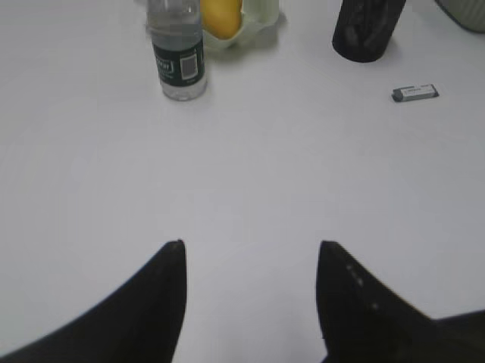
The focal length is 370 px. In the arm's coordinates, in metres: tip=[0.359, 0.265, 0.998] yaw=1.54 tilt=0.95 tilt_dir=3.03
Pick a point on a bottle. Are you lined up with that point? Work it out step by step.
Bottle: at (174, 23)
Going straight down, the gripper lands at: (215, 358)
Gap right in the image ≈ -0.063 m
Gap up in the image ≈ 0.294 m
Image right, in the arm's axes = (cos(yaw), sin(yaw)) = (cos(1.54), sin(1.54)) = (0.031, 1.000)
Image up, in the arm's axes = (-sin(yaw), cos(yaw)) = (-1.000, 0.031)
Move = gap right × image right + gap up × image up = -0.063 × (0.031, 1.000) + 0.294 × (-1.000, 0.031) = (-0.296, -0.054) m
Goal = tip + move = (0.359, 0.265) + (-0.296, -0.054) = (0.063, 0.211) m
Length of the move = √((-0.296)² + (-0.054)²) = 0.301 m
Lined up (within 0.02 m)? 0.301 ≥ 0.02, so no
